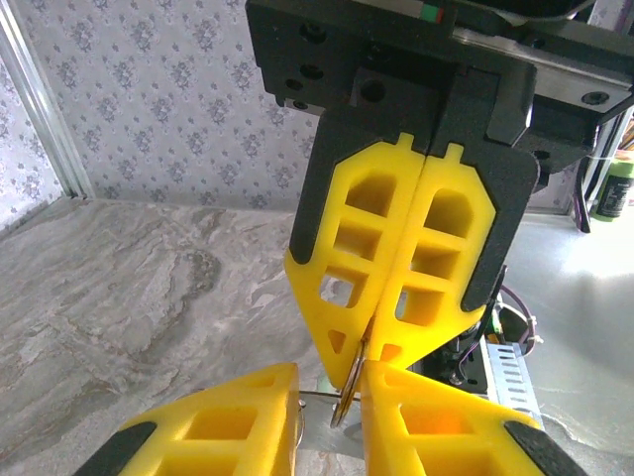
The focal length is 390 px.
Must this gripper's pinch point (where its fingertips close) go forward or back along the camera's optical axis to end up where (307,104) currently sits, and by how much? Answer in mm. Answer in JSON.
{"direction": "forward", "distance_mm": 33}

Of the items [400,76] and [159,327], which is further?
[159,327]

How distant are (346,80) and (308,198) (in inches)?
1.50

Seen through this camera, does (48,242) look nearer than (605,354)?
No

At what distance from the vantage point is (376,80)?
0.304ft

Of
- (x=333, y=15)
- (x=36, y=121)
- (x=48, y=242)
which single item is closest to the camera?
(x=333, y=15)

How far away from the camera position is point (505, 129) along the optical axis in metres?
0.088

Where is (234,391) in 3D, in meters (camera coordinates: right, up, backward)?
(-0.017, -0.029, -0.075)

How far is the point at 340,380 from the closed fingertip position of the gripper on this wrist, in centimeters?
0.8

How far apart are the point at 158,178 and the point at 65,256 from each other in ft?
0.867

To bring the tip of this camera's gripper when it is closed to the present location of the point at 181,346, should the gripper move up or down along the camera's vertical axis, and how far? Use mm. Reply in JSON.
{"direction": "down", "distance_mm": 99}

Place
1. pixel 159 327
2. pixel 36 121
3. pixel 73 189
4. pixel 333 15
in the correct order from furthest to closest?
pixel 73 189, pixel 36 121, pixel 159 327, pixel 333 15

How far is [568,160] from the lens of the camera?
11.9cm

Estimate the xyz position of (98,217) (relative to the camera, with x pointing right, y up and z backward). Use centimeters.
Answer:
(-42.6, 4.0, -73.7)

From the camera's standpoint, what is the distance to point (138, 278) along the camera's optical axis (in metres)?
0.590

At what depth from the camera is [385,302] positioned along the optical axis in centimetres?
9.5

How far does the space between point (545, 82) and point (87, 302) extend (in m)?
0.611

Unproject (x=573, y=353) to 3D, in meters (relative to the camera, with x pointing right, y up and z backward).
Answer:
(0.301, -0.138, -0.461)

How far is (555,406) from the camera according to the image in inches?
16.05

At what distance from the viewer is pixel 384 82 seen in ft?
0.304

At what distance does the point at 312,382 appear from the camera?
439 mm

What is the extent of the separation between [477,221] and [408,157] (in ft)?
0.073

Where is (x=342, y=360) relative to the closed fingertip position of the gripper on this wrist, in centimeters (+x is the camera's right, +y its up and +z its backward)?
(0.4, 0.4, -0.6)

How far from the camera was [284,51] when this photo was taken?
0.101 m

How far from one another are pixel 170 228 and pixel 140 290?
0.160 m

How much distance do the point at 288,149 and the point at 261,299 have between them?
1.079ft

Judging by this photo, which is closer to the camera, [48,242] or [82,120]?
[48,242]
